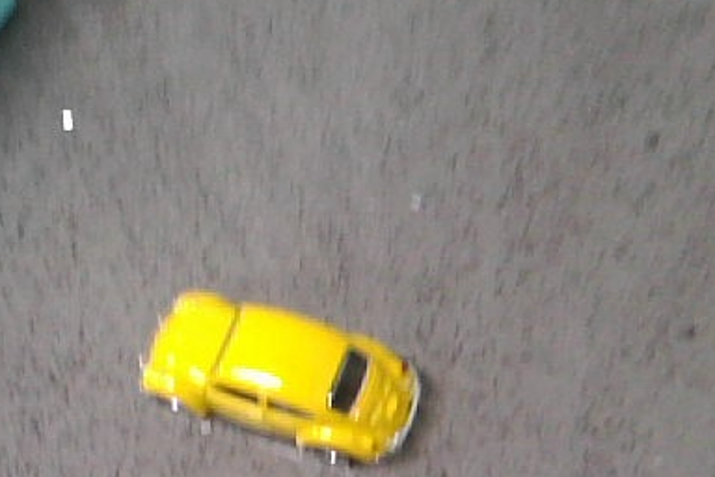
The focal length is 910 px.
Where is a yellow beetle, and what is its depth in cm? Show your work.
Pixel: (276, 371)
Opposite edges: (157, 334), (411, 419)
Size in the image = √((411 - 157)² + (419 - 334)²) = 268 px
Actual size ≈ 10.5 cm
Depth = focal length × actual size / size in the image = 910 × 10.5 / 268 = 35.7 cm
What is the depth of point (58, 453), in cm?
37.9
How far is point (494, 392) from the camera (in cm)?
35.1
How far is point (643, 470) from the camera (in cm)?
32.7
